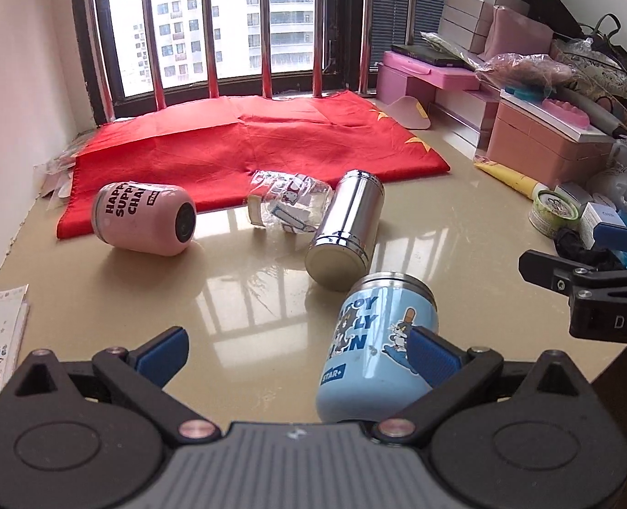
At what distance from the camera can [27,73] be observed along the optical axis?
42.0cm

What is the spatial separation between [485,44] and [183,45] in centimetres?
71.3

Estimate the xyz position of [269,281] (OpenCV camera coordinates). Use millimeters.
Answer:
(-46, 28, 355)

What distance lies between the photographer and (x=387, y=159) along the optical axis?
552mm

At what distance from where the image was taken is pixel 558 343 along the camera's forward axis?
289 mm

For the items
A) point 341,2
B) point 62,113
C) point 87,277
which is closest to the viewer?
point 87,277

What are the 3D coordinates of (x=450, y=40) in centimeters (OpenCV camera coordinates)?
(35.5, -53.8, 69.5)

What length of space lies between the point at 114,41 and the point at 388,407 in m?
0.92

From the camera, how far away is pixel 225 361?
11.12 inches

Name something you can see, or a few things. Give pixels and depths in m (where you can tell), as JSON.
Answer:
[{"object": "steel flask", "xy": [346, 233], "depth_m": 0.321}, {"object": "clear glass cup", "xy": [287, 205]}, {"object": "pink cup", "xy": [142, 226], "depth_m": 0.326}, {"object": "blue cartoon cup", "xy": [374, 347], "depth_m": 0.208}, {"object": "red flag", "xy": [255, 150], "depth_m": 0.533}]

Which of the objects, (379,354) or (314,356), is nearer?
(379,354)

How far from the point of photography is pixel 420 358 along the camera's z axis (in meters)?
0.13

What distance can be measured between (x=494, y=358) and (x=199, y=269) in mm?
329

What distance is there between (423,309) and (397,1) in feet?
2.96

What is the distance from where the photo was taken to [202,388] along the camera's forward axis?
10.30 inches

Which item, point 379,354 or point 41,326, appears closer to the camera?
point 379,354

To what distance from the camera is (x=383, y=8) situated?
741 mm

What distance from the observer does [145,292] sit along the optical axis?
33.5cm
